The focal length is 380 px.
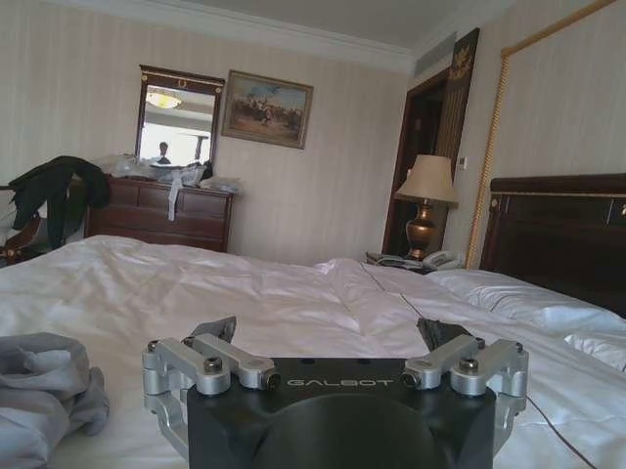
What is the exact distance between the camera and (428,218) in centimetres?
266.9

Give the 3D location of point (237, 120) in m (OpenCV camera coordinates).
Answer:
(-0.681, -1.119, 3.666)

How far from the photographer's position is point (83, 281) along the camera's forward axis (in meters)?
1.093

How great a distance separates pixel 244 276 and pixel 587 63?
1824 millimetres

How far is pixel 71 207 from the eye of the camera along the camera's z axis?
9.674 feet

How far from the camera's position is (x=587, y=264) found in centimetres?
157.1

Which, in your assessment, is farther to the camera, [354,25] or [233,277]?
[354,25]

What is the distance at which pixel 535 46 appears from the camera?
6.907 feet

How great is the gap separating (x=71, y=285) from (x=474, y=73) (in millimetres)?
2781

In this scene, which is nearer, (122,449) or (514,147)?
(122,449)

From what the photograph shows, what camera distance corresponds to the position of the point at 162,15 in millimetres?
3461

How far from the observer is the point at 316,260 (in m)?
3.979

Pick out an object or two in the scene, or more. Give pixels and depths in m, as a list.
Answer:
- clothes (38, 392): 0.434 m

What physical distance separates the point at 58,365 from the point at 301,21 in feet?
12.243

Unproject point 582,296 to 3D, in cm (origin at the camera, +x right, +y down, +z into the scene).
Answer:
(114.1, 24.8, 157.5)

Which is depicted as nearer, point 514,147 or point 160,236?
point 514,147

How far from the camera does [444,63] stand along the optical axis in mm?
3153

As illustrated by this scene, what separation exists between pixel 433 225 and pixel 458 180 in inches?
15.29
